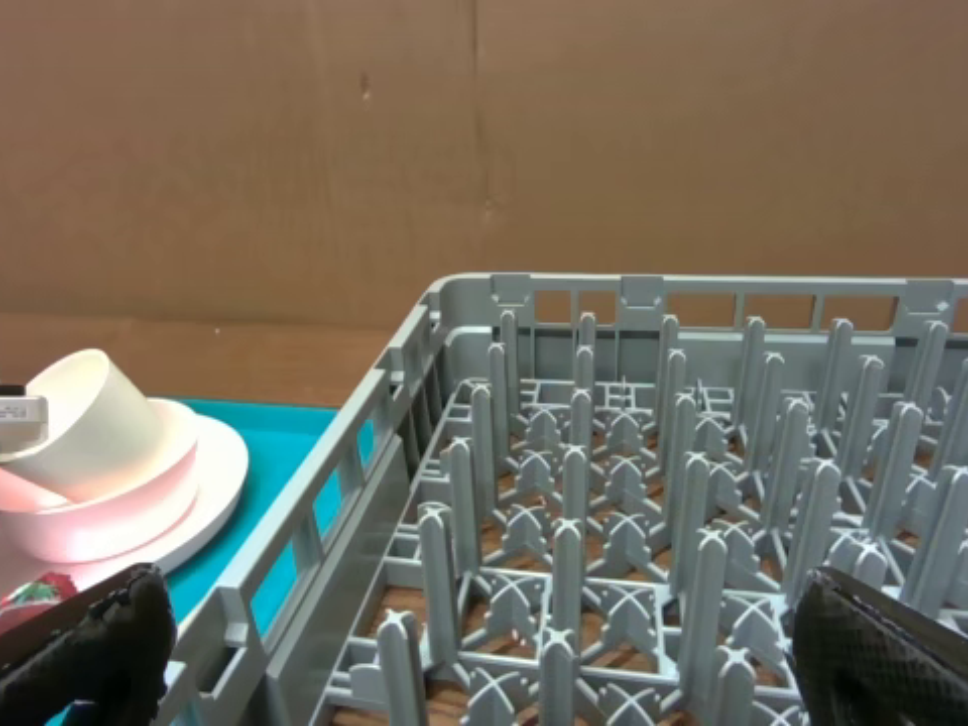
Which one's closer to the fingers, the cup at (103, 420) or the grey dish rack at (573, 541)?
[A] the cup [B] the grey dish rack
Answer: B
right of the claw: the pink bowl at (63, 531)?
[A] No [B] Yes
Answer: A
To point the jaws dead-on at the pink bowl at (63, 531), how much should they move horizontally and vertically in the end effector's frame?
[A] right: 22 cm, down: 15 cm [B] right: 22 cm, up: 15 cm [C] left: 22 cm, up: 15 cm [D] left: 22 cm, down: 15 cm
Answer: D
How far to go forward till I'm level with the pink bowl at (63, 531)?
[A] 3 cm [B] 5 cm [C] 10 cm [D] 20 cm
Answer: D
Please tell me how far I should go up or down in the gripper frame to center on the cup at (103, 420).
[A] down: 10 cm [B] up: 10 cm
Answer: A
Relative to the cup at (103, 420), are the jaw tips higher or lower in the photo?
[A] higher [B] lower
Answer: B
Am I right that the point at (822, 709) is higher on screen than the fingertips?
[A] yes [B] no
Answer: B
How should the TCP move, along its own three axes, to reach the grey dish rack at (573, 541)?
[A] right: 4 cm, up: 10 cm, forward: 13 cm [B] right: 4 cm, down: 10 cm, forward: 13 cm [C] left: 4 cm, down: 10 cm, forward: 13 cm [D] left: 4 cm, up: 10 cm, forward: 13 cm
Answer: B
